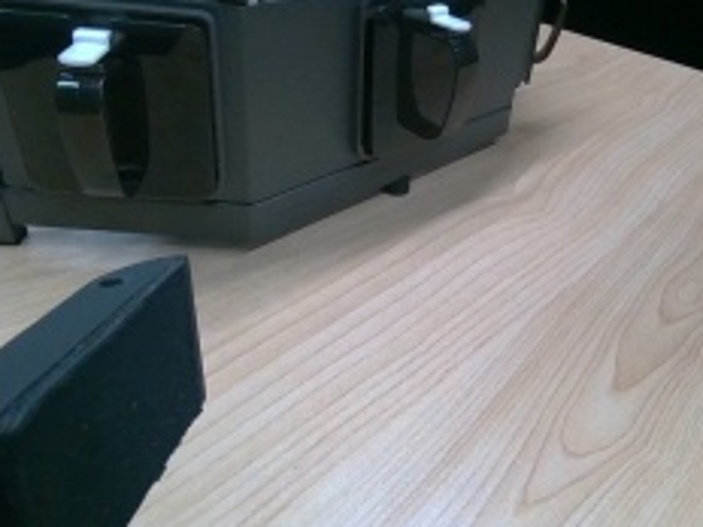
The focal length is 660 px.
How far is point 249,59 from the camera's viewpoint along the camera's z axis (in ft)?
0.961

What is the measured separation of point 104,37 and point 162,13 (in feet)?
0.080

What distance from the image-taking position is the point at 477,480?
235mm

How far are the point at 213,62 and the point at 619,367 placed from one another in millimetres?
223

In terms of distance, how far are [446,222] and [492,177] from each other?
7.5 centimetres

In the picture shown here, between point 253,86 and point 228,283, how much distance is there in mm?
95

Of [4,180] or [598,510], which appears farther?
[4,180]

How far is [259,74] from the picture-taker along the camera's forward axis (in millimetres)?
300

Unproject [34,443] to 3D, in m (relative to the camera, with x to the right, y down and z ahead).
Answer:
(-0.028, 0.016, 0.064)

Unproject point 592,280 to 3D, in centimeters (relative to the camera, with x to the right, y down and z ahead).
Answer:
(12.8, 0.9, 33.7)

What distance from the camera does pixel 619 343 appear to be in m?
0.297

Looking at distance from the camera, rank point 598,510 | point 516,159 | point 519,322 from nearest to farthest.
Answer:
point 598,510 < point 519,322 < point 516,159

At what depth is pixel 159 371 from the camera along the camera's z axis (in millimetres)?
86

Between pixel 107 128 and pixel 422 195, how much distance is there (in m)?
0.195

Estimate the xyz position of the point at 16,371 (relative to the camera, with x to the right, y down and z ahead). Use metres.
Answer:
(-0.032, 0.010, 0.069)

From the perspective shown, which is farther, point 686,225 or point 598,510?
point 686,225

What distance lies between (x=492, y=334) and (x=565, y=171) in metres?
0.192

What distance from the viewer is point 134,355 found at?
80 millimetres

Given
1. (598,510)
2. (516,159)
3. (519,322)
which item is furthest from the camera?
(516,159)

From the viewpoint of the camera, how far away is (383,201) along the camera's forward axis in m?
0.400

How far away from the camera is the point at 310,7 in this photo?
11.85 inches

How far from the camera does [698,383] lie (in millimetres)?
277

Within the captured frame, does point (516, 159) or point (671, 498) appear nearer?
point (671, 498)
